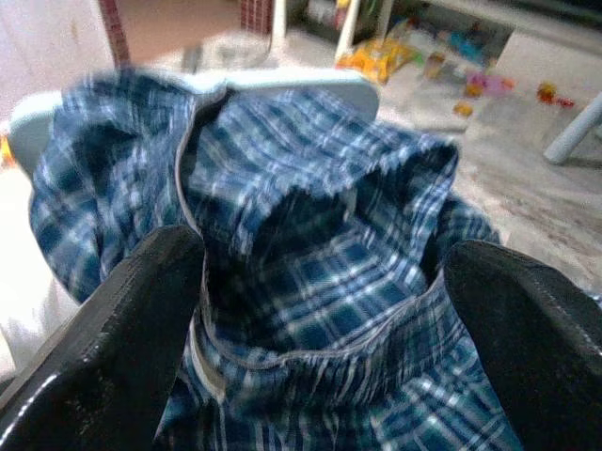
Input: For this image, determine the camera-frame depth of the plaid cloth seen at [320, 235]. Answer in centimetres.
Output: 17.5 cm
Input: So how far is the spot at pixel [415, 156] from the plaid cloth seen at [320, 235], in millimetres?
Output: 67 mm
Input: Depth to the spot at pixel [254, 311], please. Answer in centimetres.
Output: 15.8 cm
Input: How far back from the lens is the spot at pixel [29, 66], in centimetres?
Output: 105.7 cm
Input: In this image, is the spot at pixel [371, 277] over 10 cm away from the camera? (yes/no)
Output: Yes
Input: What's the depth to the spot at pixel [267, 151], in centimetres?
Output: 18.9 cm
